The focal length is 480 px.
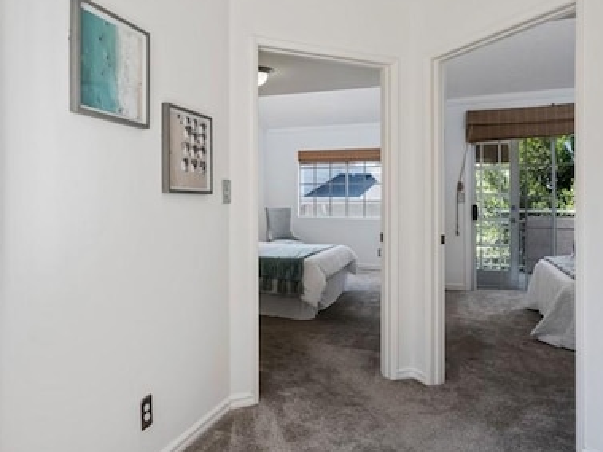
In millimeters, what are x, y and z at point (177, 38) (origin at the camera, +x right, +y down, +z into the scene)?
(-539, -809, 1980)

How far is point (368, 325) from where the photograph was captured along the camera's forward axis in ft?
13.9

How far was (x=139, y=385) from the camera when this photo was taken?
5.90 ft

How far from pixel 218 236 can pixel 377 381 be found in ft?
4.49

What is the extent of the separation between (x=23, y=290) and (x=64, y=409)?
1.36 ft

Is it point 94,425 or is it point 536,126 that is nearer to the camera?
point 94,425

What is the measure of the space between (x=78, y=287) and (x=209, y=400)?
1.07m

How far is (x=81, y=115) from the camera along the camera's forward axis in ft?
4.84

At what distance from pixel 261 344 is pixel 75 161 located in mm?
2465

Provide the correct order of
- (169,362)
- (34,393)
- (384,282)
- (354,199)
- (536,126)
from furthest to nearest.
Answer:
(354,199) → (536,126) → (384,282) → (169,362) → (34,393)

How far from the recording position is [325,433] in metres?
2.29

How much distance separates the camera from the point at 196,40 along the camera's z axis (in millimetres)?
2118

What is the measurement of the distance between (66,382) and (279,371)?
5.82 feet

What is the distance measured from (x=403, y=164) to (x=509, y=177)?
3.50 metres

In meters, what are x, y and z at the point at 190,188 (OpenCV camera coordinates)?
(-0.50, -0.17, 2.06)

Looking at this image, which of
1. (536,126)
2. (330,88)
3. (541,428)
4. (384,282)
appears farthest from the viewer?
(536,126)

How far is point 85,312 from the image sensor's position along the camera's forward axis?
4.97 ft

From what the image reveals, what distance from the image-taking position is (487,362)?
333cm

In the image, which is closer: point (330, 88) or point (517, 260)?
point (330, 88)

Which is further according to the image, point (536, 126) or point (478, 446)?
point (536, 126)

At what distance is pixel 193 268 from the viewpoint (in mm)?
2148

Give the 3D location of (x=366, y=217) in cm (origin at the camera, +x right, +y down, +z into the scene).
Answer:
(104, -16, 787)

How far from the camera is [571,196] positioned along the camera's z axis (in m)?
5.57
